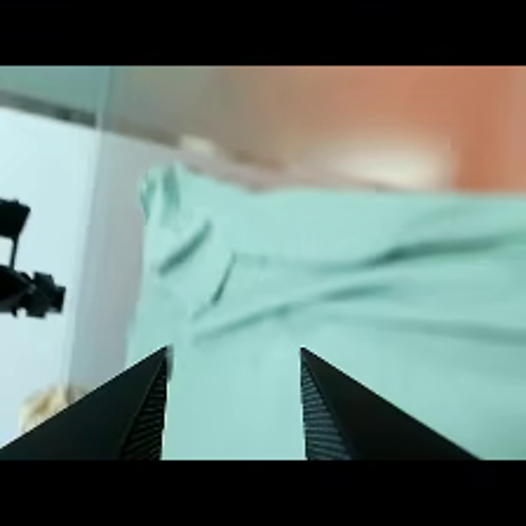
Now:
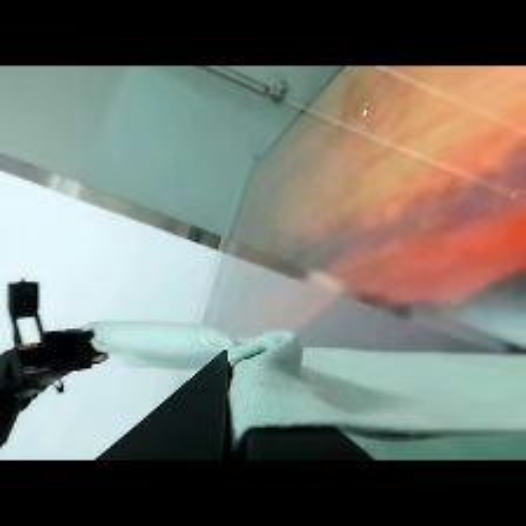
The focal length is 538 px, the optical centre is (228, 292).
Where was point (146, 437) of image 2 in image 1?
on the gripper
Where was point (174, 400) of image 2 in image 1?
on the gripper
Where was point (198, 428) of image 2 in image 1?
on the gripper
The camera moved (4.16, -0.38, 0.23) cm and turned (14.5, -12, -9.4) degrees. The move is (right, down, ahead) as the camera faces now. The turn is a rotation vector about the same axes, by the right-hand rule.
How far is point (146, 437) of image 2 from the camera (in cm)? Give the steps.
Same point in image 1: it moves with the camera, so can't triangulate
Depth by eye ~ 12.9 cm
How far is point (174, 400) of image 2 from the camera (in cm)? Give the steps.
Same point in image 1: it moves with the camera, so can't triangulate
Depth by eye ~ 14.9 cm
